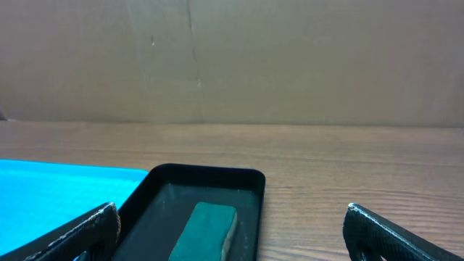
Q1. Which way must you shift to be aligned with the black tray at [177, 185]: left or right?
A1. left

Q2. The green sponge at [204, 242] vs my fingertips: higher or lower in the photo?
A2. lower

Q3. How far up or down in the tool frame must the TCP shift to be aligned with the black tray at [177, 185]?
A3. 18.7 centimeters down

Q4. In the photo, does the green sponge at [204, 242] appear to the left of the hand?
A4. yes

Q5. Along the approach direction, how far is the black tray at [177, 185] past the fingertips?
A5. 25.9 centimeters

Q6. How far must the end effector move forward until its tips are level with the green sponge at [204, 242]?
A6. 11.7 centimeters

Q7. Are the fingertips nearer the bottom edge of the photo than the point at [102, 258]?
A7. no

